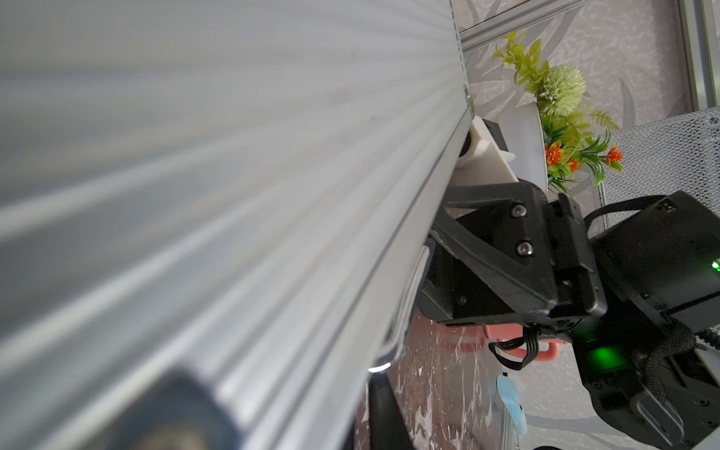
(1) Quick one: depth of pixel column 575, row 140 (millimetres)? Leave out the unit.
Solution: 361
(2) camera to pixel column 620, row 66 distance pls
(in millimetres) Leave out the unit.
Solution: 501
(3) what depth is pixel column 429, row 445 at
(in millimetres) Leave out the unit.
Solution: 211
